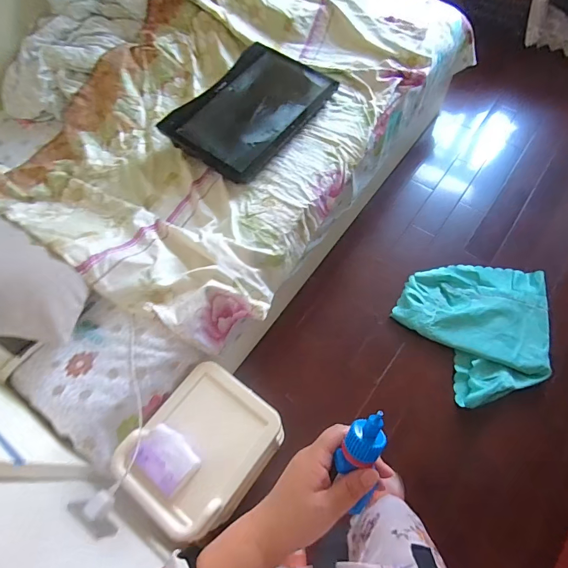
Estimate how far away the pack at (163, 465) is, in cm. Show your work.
Edge pixels: (143, 434), (187, 480)
True size ≈ 14.7 cm
Apparent size = sqrt((187 - 143)^2 + (480 - 434)^2) = 64 px
Focal length ≈ 370 px
Depth = focal length * true size / apparent size = 370 * 14.7 / 64 = 85.0 cm
